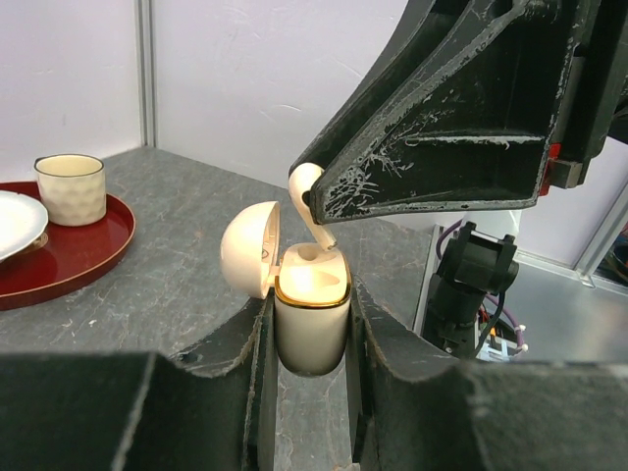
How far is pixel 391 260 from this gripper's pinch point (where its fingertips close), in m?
0.536

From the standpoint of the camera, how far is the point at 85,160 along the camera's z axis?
0.593m

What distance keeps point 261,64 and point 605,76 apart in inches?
30.36

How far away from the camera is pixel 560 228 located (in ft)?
2.424

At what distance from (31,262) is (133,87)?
0.536 meters

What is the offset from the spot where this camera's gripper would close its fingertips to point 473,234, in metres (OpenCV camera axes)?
(0.188, -0.023, 0.315)

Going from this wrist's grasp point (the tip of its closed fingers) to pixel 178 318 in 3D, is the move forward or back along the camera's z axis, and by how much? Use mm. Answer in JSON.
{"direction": "forward", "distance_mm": 318}

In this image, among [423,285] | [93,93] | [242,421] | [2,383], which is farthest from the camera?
[93,93]

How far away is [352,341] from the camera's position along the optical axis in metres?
0.109

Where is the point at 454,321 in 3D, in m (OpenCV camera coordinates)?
(0.185, 0.115, 0.524)

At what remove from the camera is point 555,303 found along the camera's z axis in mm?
642

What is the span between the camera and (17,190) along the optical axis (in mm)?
612

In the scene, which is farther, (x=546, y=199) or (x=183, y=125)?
(x=183, y=125)

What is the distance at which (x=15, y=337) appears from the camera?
15.83 inches

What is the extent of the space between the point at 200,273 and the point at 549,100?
499mm

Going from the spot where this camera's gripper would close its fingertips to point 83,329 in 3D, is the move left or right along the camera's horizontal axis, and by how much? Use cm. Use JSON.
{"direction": "left", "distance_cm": 26.3}

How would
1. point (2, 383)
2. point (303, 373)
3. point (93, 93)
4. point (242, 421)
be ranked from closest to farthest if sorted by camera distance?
1. point (2, 383)
2. point (242, 421)
3. point (303, 373)
4. point (93, 93)

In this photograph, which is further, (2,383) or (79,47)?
(79,47)

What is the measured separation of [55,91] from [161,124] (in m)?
0.253

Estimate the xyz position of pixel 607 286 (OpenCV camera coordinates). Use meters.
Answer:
(0.548, 0.092, 0.722)

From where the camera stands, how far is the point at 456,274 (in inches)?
18.77

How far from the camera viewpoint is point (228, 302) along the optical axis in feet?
1.664

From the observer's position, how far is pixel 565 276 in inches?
28.78

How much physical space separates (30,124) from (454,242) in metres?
0.750

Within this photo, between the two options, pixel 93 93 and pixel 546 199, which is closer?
pixel 546 199

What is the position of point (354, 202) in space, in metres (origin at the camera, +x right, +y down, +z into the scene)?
(0.011, -0.011, 0.122)

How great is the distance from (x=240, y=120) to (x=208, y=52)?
0.155 m
